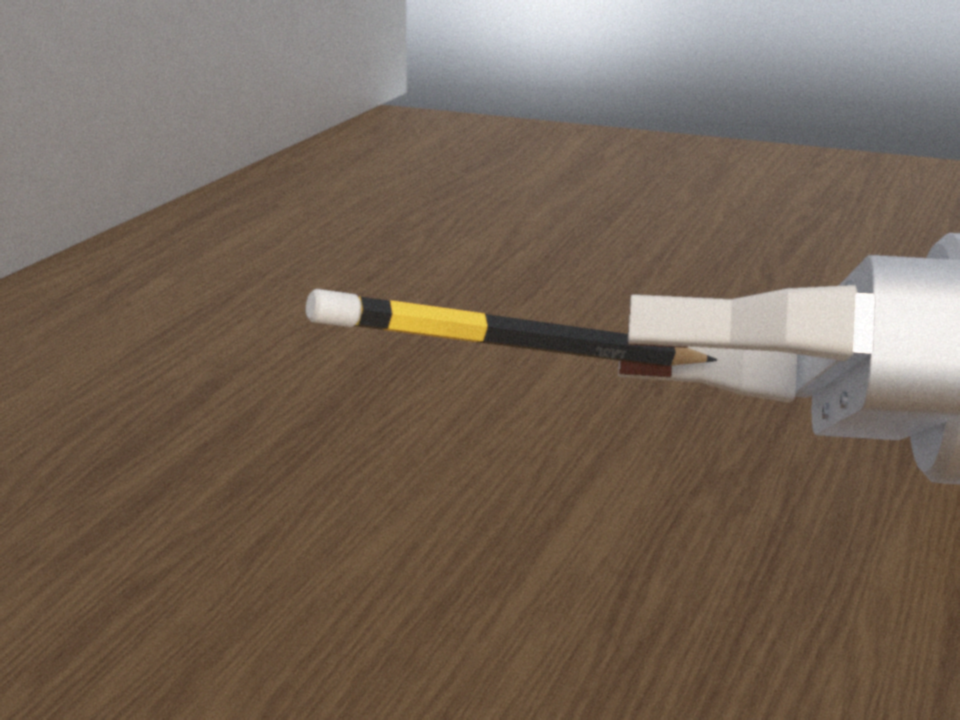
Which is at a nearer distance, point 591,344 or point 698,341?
point 698,341

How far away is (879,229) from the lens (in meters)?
4.111

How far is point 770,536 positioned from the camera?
8.625 ft

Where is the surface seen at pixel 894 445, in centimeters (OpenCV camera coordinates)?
(68.4, 14.1, 294.9)

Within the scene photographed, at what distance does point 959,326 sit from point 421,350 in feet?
9.444

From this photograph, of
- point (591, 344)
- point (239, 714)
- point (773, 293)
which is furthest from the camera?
point (239, 714)

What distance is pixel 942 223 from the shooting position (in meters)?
4.165

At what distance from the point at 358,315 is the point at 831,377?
13.8 cm

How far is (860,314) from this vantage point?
0.458m

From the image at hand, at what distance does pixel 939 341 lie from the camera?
461mm

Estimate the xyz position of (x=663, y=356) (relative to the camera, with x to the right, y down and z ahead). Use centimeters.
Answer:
(5.5, -0.1, 54.0)

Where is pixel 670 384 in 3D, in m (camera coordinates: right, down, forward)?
(0.340, 0.044, 3.189)

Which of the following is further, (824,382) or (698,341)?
(824,382)

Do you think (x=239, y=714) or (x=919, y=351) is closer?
(x=919, y=351)

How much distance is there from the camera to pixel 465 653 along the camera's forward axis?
2.301m

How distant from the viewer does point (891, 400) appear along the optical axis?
465 millimetres

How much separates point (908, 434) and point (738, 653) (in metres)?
1.827

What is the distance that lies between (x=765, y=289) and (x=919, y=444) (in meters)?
3.209

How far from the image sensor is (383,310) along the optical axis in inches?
19.59

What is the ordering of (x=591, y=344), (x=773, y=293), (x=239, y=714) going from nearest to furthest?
1. (x=773, y=293)
2. (x=591, y=344)
3. (x=239, y=714)

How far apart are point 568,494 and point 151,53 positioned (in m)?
1.831

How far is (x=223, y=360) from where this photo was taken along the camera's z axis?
3267 millimetres

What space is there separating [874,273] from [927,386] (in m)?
0.032
